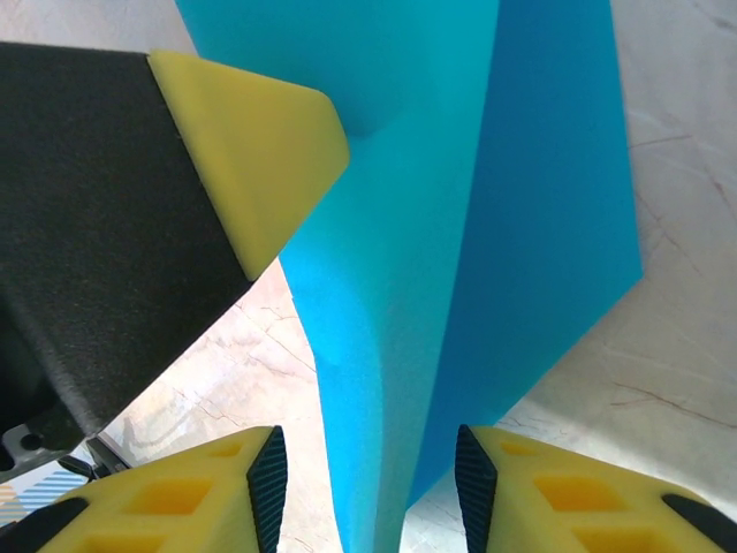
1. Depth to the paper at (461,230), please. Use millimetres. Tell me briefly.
Maybe 90 mm.
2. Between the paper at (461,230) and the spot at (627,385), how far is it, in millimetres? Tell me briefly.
Roughly 43 mm.
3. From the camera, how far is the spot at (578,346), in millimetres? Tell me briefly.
Its depth is about 89 mm.
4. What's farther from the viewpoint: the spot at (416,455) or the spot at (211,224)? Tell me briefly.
I'd go with the spot at (416,455).
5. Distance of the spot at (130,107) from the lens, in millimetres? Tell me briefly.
About 61 mm.
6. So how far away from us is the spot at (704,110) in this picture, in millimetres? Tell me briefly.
That's 63 mm.
